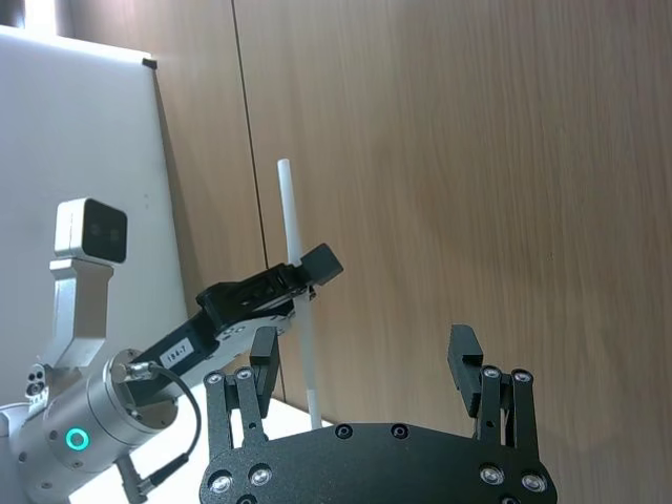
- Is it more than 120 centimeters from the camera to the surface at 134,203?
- Nope
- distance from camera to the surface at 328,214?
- ~52.1 centimeters
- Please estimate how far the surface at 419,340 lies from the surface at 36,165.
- ~71.8 centimeters
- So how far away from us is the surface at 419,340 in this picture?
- ~44.2 centimeters
